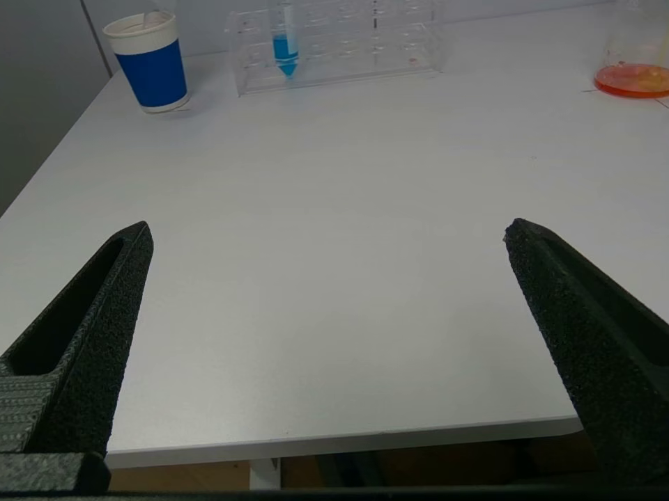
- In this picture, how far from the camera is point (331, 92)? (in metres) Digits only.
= 0.496
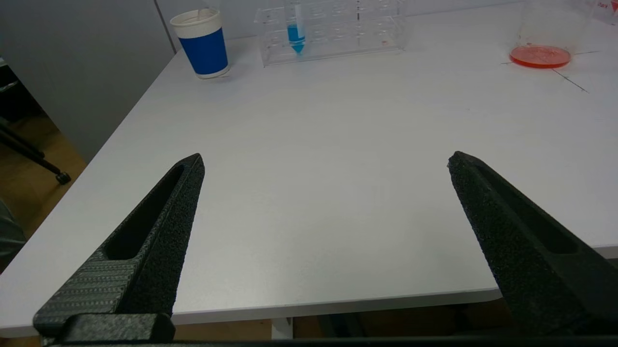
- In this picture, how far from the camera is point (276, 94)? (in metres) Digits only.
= 0.445
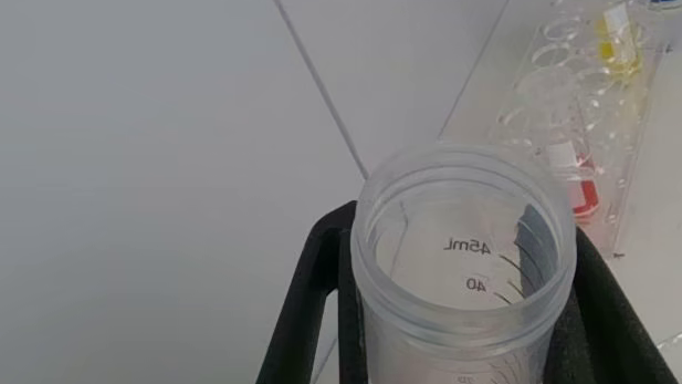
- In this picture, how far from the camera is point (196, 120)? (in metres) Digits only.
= 0.397
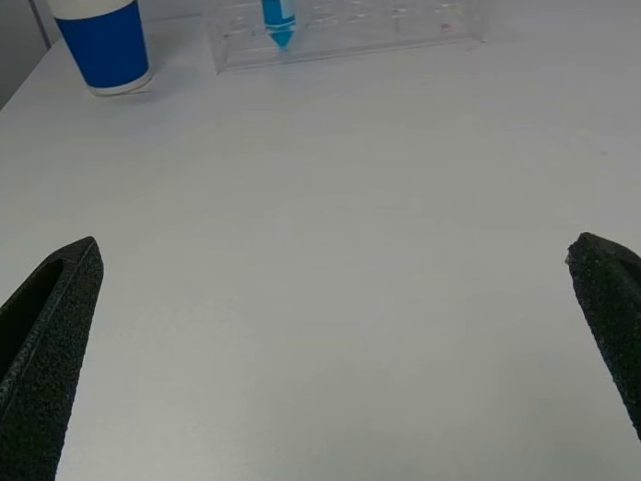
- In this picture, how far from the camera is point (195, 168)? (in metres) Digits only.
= 0.408
